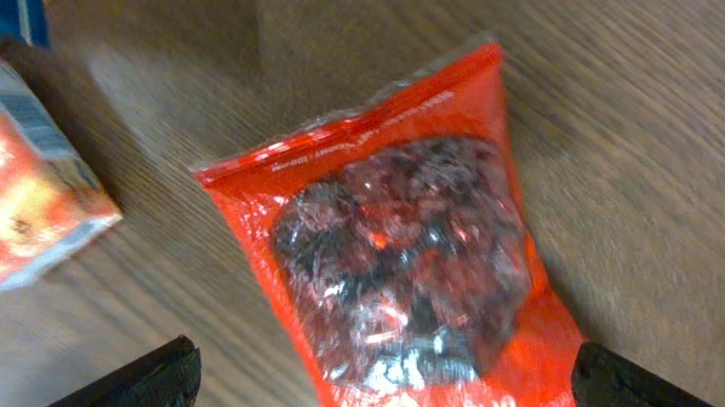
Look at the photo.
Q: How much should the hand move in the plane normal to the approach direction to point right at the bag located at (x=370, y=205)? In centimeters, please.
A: left 0.5, up 2.3
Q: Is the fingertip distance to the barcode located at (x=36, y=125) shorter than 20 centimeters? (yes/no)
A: Yes.
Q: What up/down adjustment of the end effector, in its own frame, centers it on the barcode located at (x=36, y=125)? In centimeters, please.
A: up 4.2
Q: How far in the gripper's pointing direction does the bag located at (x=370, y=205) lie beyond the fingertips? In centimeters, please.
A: 4.3
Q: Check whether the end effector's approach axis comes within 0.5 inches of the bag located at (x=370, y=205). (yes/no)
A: No.
